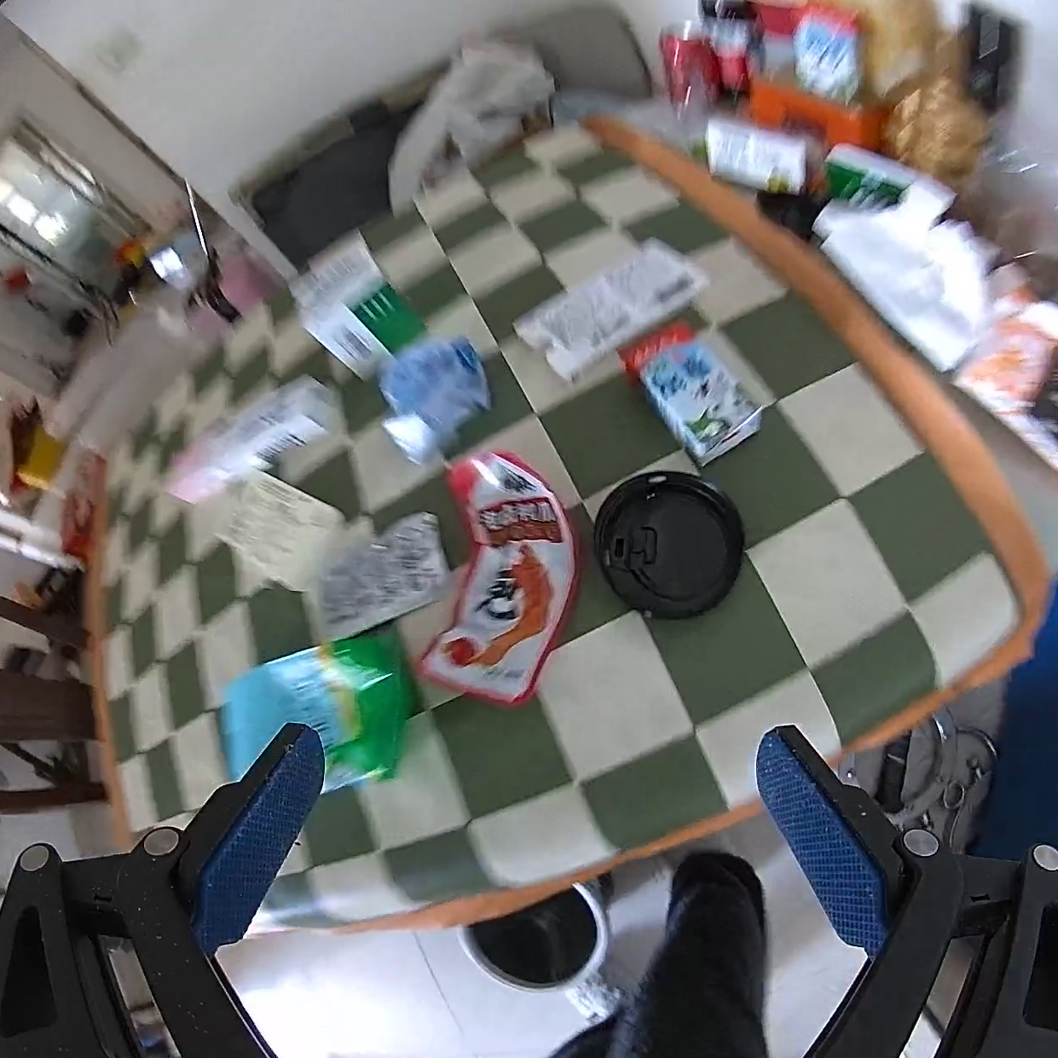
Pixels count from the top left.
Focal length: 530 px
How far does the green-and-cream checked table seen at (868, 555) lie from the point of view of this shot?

270 mm.

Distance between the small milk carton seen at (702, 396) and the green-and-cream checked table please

144 mm.

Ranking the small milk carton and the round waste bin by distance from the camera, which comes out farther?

The round waste bin.

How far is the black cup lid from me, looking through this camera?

304 mm.

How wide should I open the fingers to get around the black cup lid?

92 mm.

